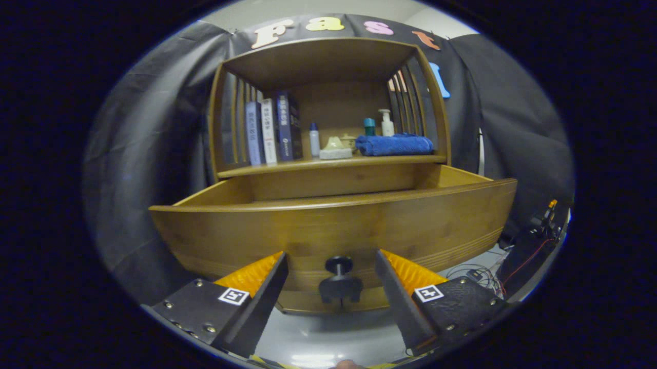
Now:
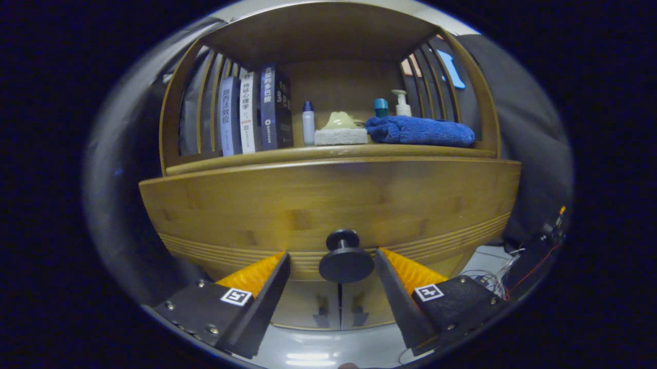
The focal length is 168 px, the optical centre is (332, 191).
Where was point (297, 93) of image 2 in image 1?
[304, 113]
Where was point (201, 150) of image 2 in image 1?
[238, 160]
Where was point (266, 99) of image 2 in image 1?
[283, 122]
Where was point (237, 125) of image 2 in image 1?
[262, 141]
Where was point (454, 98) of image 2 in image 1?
[422, 115]
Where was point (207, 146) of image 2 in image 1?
[240, 157]
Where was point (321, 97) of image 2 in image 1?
[323, 116]
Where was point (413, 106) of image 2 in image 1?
[395, 121]
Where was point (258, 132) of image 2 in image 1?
[278, 147]
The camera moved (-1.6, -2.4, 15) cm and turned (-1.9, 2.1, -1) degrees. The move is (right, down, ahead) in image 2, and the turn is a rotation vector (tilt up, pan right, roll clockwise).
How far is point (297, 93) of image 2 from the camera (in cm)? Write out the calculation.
In image 1: (304, 113)
Lens distortion: too large to triangulate
Depth ≈ 43.8 cm
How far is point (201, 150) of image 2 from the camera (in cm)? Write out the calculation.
In image 1: (238, 160)
Lens distortion: too large to triangulate
Depth ≈ 25.9 cm
